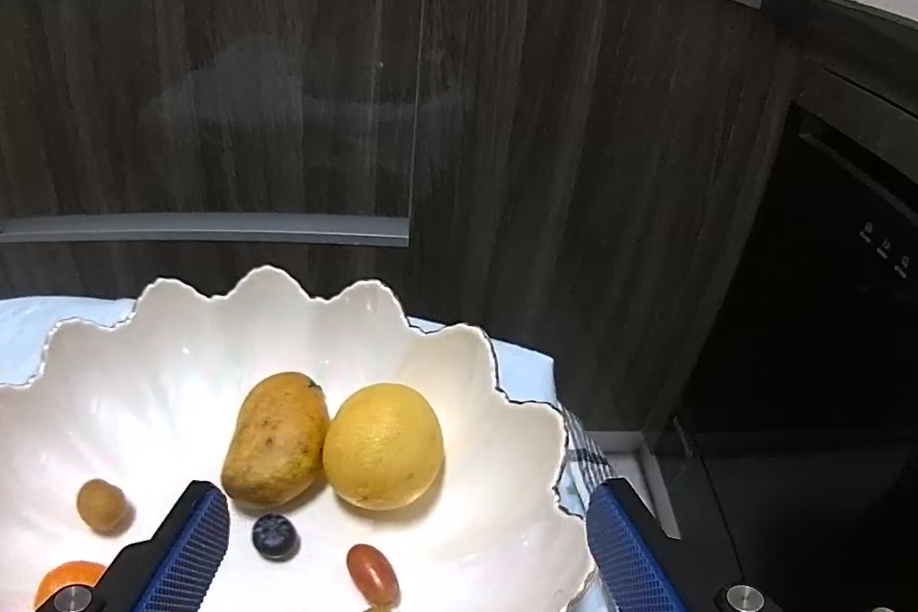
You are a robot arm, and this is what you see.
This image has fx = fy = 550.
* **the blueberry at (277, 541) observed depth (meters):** 0.23
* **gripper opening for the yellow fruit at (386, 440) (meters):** 0.05
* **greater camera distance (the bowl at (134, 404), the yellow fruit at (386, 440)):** bowl
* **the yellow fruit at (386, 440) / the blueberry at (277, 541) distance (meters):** 0.07
